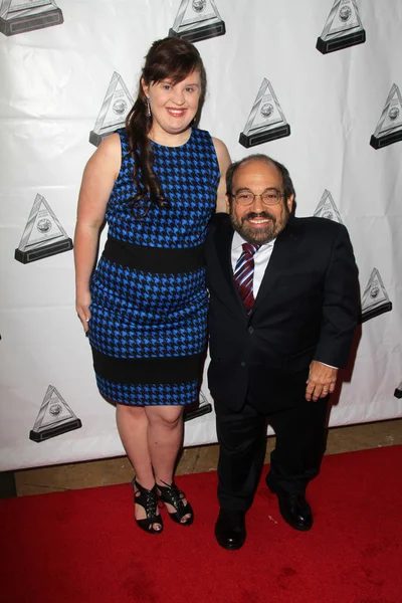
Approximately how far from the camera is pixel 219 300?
6.35 feet

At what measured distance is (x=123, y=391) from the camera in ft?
6.63

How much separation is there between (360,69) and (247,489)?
1772 mm

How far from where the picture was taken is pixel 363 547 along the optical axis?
2.08m

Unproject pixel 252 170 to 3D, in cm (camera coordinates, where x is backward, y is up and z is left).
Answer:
(-181, 43, -17)

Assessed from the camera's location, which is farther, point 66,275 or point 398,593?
point 66,275

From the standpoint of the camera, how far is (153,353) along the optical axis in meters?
1.97

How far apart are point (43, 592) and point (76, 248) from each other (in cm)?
120

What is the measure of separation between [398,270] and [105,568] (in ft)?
5.91

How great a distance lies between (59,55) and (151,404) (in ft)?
4.42

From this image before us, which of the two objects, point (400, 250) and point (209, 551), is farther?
point (400, 250)

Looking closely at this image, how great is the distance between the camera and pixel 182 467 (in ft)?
8.75

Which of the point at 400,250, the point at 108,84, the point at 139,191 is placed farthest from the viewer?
the point at 400,250

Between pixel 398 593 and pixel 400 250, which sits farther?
pixel 400 250

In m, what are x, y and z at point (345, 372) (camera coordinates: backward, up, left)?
(-2.74, -0.35, -0.71)

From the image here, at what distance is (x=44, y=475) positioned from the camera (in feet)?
8.64

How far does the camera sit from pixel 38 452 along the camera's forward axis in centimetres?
259

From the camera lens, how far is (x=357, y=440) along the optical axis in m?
2.85

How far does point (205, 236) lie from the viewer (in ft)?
6.50

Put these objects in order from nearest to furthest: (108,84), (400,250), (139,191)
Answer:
(139,191), (108,84), (400,250)

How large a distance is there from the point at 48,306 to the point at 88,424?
0.61 m

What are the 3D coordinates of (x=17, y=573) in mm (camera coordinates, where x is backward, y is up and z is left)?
(-2008, -981, 662)

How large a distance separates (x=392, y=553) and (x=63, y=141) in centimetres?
199
